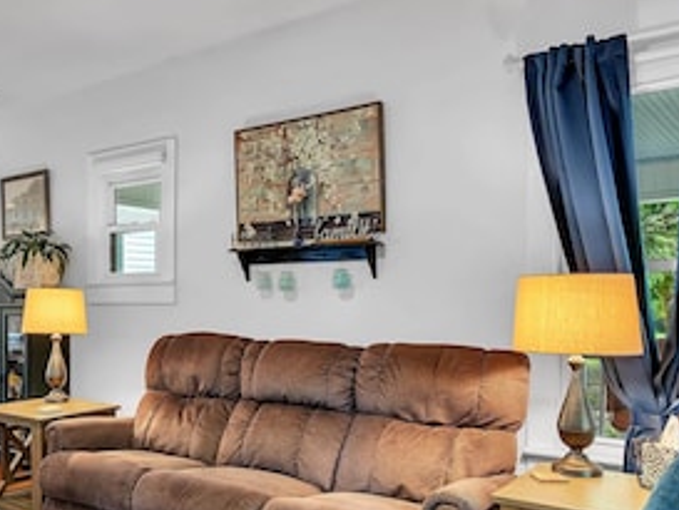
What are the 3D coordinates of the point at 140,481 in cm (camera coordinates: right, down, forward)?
(-82, 94, 298)

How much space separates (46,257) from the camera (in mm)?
4756

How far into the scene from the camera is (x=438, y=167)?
3588 mm

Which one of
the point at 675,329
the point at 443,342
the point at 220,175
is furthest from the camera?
the point at 220,175

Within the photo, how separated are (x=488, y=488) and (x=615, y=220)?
43.4 inches

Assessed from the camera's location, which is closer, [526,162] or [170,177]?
[526,162]

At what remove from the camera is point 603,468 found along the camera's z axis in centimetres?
291

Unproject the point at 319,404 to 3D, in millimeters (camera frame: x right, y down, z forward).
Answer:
(-102, 648, 3282)

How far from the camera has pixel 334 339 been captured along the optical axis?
383 centimetres

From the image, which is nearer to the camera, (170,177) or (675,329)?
(675,329)

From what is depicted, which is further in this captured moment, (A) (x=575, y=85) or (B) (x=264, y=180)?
(B) (x=264, y=180)

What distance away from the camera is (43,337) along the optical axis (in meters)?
4.76

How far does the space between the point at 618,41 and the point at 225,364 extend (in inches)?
81.7

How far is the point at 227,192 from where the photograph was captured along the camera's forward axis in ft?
13.8

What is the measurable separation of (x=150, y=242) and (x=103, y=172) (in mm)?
614

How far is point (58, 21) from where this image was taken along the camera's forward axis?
12.3ft

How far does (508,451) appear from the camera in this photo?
9.60 feet

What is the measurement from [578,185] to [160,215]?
2.40 m

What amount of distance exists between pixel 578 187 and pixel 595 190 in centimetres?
6

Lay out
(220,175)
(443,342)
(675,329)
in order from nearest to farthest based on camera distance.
(675,329)
(443,342)
(220,175)

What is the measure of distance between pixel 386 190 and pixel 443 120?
1.30ft

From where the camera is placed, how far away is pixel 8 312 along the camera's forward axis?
4825 mm

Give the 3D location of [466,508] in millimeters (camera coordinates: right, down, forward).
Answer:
(371, 791, 2444)
